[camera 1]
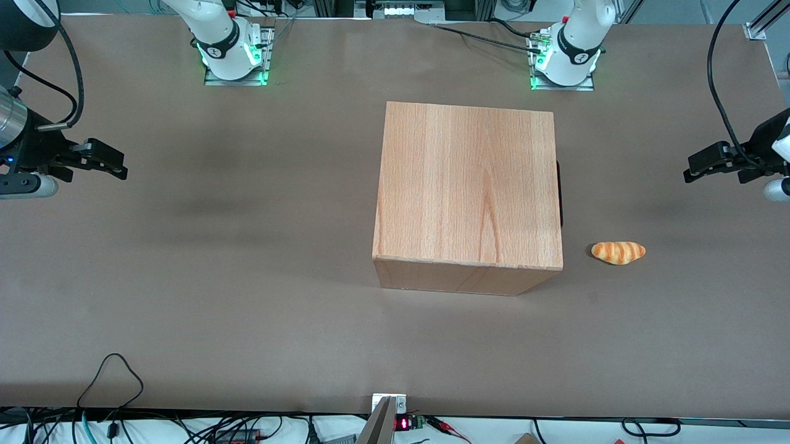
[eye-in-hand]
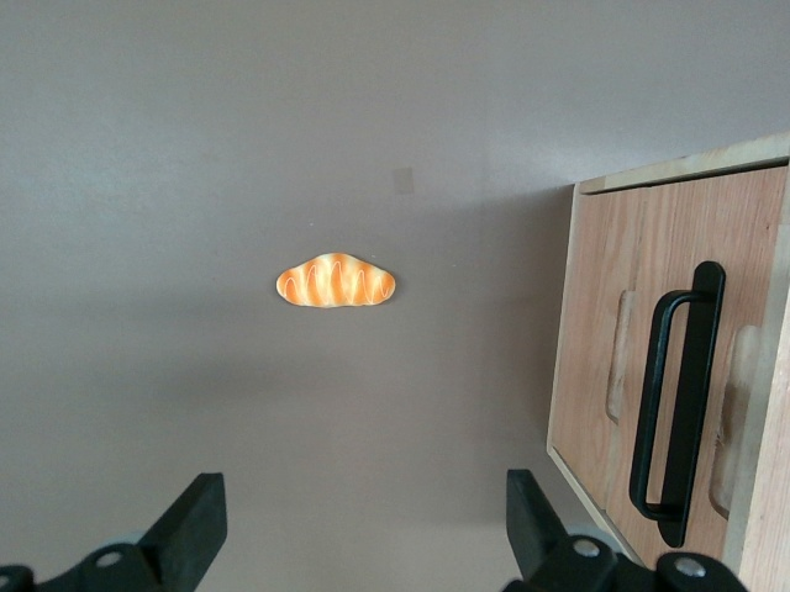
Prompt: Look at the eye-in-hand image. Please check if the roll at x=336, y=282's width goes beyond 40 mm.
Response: yes

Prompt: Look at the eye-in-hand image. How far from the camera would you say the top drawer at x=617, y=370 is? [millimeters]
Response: approx. 441 mm

